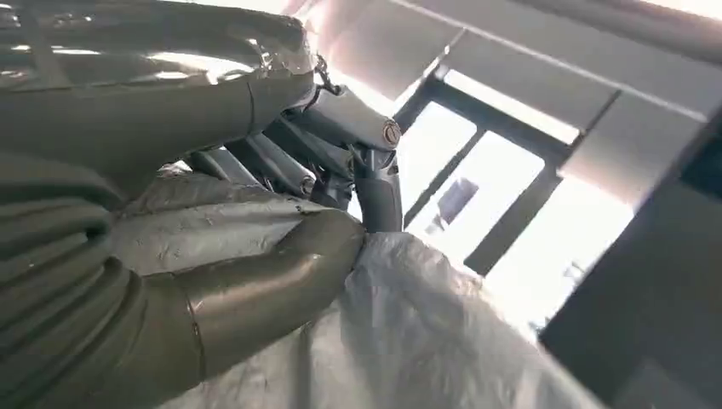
Input: Are the camera and pixel [695, 152] less than 0.87 m apart?
Output: No.
Input: Which one is less deep in the scene, pixel [679, 142] or pixel [510, 119]? Tell me briefly.
Output: Pixel [679, 142], it seems.
Input: Looking at this photo, what's the depth of pixel [495, 112]? Answer in a sentence.
Output: Pixel [495, 112] sits about 2.15 m away.
